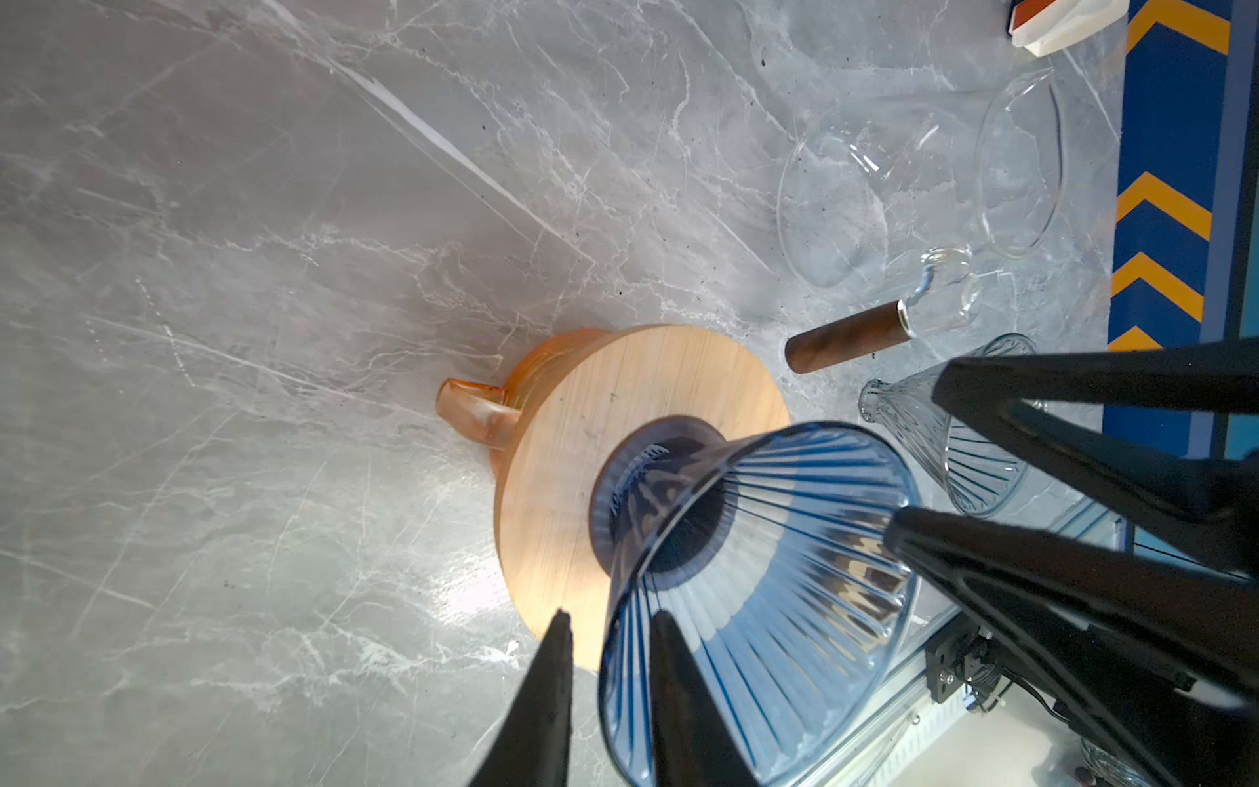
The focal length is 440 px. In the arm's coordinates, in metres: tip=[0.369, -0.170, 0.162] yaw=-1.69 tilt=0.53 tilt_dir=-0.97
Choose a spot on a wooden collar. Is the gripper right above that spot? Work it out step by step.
Wooden collar: pixel (614, 389)
Spot straight below the gripper: (609, 639)
Offset right in the image ≈ 0.024 m
Offset up in the image ≈ 0.043 m
Image right, in the arm's axes = (cos(yaw), sin(yaw)) = (cos(-1.69), sin(-1.69)) = (-0.119, -0.993)
Image up, in the arm's axes = (-sin(yaw), cos(yaw)) = (0.993, -0.119)
Move = offset right × image right + offset up × image up = 0.024 × (-0.119, -0.993) + 0.043 × (0.993, -0.119) = (0.040, -0.029) m
New position = tip + move = (0.369, -0.170) + (0.040, -0.029) = (0.409, -0.199) m
Length of the move = √(0.040² + (-0.029)²) = 0.049 m
Lined up (within 0.02 m)? 0.049 ≥ 0.02, so no
